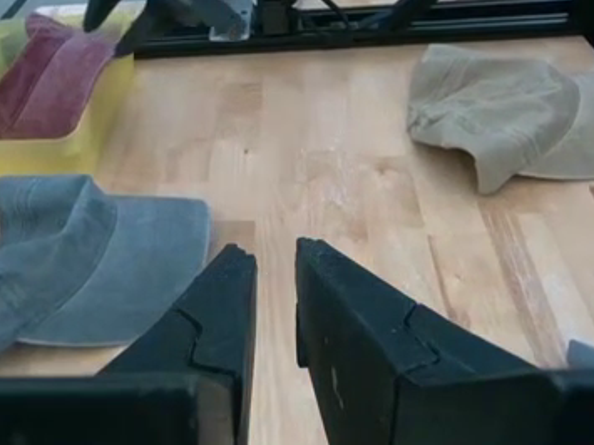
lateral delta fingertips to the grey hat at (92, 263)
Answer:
103mm to the left
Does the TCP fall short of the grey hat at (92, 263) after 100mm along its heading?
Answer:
yes
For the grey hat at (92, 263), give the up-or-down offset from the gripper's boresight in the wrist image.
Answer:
151mm down
